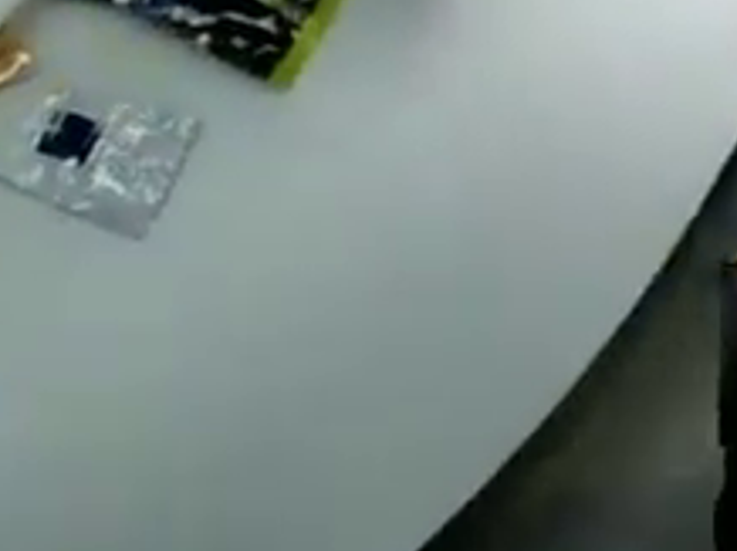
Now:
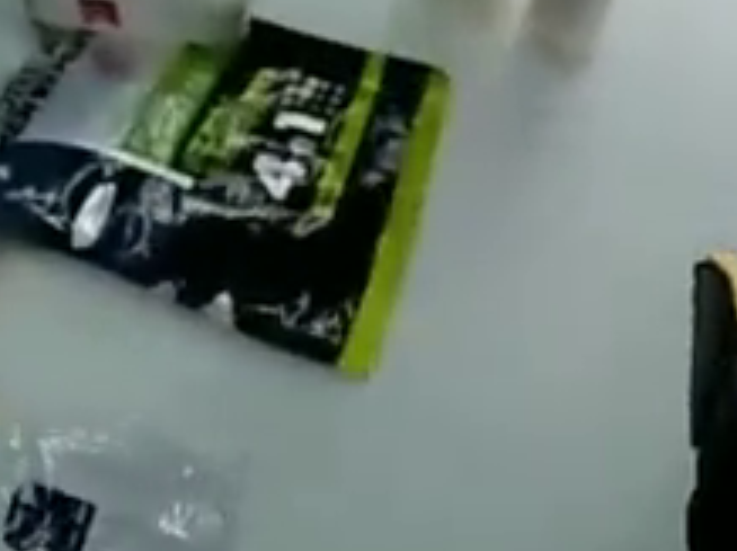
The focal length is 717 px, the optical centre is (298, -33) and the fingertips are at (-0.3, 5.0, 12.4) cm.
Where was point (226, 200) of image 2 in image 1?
out of view
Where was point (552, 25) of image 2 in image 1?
out of view
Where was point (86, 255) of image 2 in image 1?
[120, 5]
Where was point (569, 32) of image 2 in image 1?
out of view
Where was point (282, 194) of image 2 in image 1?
out of view
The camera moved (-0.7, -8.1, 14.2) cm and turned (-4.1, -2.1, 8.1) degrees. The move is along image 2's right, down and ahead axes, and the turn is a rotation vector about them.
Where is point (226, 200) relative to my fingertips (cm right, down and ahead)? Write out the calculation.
Match in image 1: out of view, so can't triangulate
Estimated depth ≈ 21.1 cm
Right of the camera ≈ -2.2 cm
Down from the camera ≈ 7.2 cm
Offset = (right, down, depth) - fingertips = (-2.2, 7.2, 21.1) - (-0.3, 5.0, 12.4) = (-1.9, 2.2, 8.7) cm
If I closed now, would that point be between the fingertips? no
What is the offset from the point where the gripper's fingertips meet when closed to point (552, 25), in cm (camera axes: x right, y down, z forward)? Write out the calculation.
Match in image 1: out of view, so can't triangulate
Estimated depth ≈ 25.4 cm
Right of the camera ≈ 9.5 cm
Down from the camera ≈ 2.2 cm
Offset = (right, down, depth) - fingertips = (9.5, 2.2, 25.4) - (-0.3, 5.0, 12.4) = (9.8, -2.8, 13.0) cm
If I closed now, would that point be between the fingertips? no
